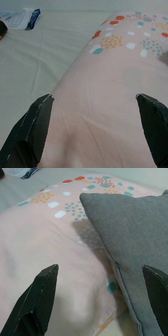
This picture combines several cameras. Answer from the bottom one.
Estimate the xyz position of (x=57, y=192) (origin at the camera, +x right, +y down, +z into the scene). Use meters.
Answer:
(-0.067, -0.150, 0.357)

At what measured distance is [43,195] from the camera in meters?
0.35

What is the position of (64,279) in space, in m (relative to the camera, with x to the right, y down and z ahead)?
(-0.031, 0.045, 0.234)

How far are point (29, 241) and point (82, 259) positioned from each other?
103 mm

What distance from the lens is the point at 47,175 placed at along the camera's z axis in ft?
2.72

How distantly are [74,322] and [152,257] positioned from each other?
0.15m

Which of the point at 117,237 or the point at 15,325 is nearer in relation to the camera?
the point at 15,325

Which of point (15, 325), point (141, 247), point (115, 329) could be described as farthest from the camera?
point (115, 329)

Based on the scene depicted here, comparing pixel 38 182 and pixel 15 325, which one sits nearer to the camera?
pixel 15 325

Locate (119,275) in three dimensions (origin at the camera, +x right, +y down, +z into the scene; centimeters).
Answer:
(5.4, 3.7, 21.5)

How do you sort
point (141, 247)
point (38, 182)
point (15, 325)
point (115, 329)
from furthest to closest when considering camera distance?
1. point (38, 182)
2. point (115, 329)
3. point (141, 247)
4. point (15, 325)

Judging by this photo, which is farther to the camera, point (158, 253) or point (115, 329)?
point (115, 329)

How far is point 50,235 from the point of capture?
0.28 metres

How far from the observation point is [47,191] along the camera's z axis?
369 mm

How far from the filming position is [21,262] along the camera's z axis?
0.24 metres

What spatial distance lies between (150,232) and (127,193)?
0.23 m

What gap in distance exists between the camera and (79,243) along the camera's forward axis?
10.93 inches

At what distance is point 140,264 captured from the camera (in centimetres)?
20.7

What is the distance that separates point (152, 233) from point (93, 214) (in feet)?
0.32

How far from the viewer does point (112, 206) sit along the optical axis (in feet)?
0.73

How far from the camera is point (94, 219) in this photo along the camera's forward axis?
8.56 inches

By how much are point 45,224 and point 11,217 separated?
7.5cm
